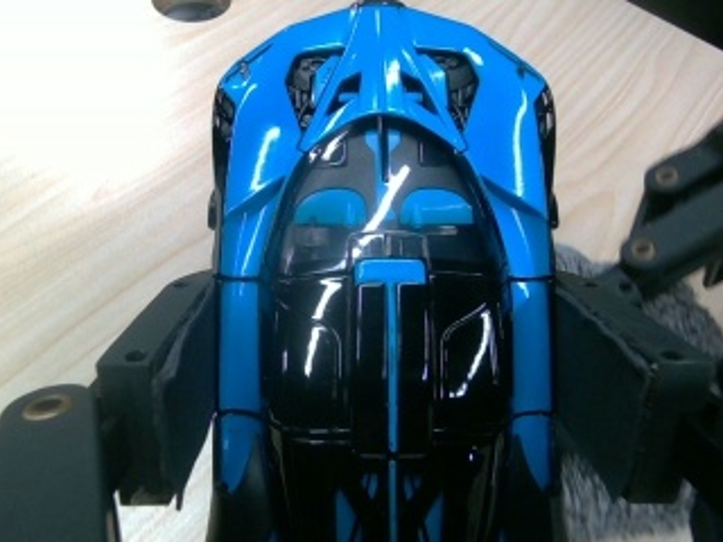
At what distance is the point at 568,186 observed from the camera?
0.277 m

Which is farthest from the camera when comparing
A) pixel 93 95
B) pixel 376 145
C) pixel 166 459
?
pixel 93 95

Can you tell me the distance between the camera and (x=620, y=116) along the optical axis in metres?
0.318

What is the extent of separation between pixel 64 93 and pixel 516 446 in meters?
0.280

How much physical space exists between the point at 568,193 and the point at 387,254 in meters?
0.226

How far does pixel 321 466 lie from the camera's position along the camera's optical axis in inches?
2.96

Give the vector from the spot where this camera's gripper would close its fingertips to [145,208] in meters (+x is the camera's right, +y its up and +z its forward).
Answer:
(-0.105, 0.036, 0.112)

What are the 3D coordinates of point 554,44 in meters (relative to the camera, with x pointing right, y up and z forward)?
(0.134, 0.158, 0.347)

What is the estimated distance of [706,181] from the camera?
0.130 metres

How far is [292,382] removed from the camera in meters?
0.078

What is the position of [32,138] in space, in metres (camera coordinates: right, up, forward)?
(-0.165, 0.066, 0.233)

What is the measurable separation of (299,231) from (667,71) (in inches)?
14.79

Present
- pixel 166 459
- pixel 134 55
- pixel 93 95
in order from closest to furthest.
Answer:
pixel 166 459 → pixel 93 95 → pixel 134 55

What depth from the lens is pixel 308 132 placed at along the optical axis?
8.5 centimetres

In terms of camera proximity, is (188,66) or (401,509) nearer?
(401,509)

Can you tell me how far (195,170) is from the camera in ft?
0.789

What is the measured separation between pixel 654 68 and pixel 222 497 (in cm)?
39.7

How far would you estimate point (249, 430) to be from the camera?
78 mm

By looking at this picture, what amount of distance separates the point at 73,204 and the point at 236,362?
0.607ft

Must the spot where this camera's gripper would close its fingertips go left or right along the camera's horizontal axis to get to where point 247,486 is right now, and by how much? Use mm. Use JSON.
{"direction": "left", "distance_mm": 21}

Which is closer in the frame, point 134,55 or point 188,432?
point 188,432

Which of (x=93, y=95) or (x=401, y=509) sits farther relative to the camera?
(x=93, y=95)

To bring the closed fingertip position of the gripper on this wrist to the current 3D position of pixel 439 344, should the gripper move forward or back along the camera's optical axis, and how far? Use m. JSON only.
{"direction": "back", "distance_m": 0.034}

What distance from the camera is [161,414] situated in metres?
0.063

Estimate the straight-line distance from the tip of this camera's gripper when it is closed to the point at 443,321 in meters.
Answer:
0.034

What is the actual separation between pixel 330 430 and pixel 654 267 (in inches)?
3.83

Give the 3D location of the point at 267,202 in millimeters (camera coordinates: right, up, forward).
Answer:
(-16, 12, 83)
